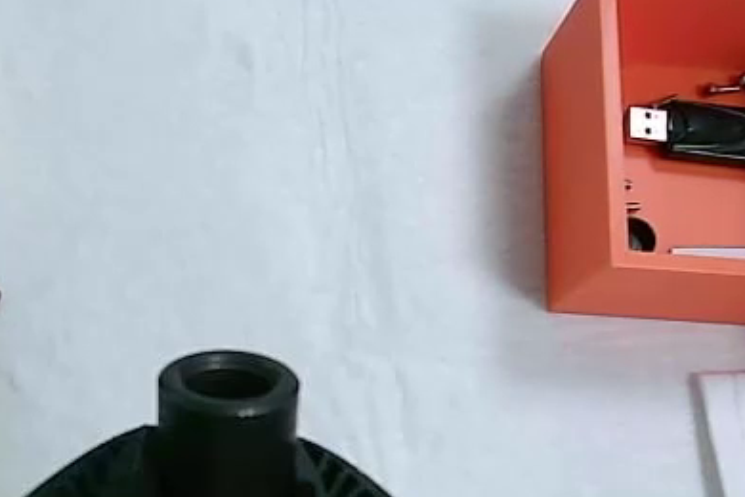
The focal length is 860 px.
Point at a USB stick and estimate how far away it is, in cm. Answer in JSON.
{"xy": [713, 130], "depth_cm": 30.2}
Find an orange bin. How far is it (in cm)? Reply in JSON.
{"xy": [574, 167], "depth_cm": 28.4}
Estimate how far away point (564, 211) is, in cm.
28.9
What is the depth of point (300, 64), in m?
0.319
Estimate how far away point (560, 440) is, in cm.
28.6
